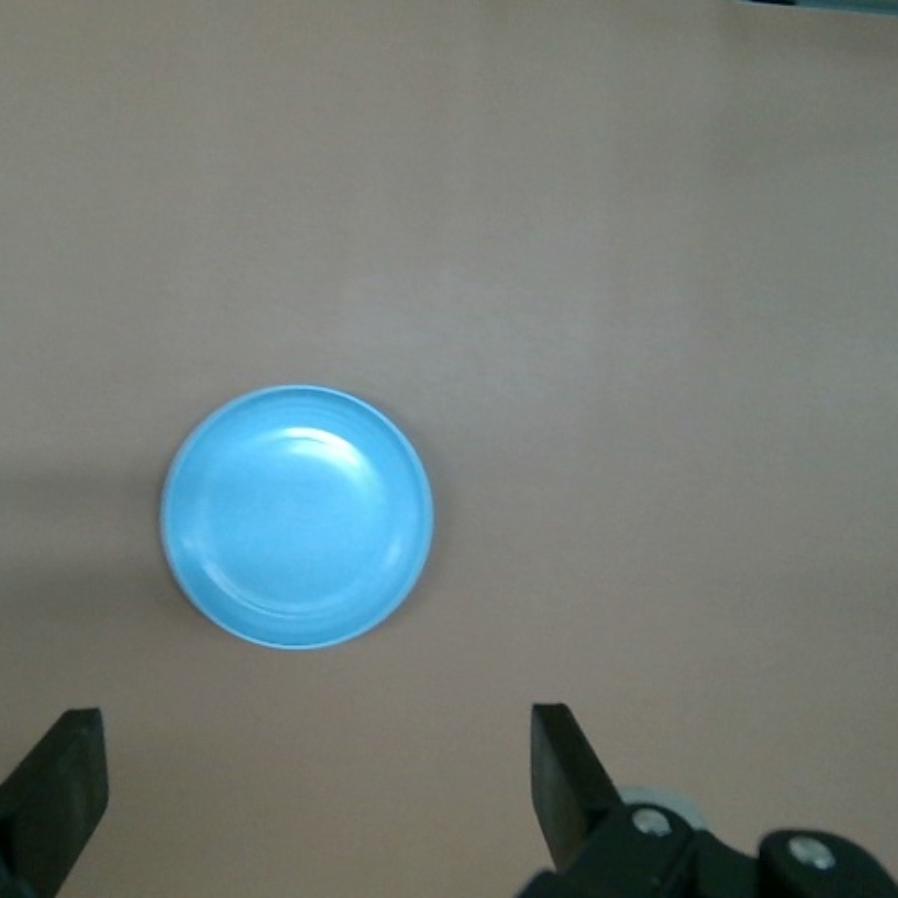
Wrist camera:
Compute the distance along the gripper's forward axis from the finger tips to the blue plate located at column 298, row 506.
roughly 392 millimeters

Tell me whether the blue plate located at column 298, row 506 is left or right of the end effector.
left

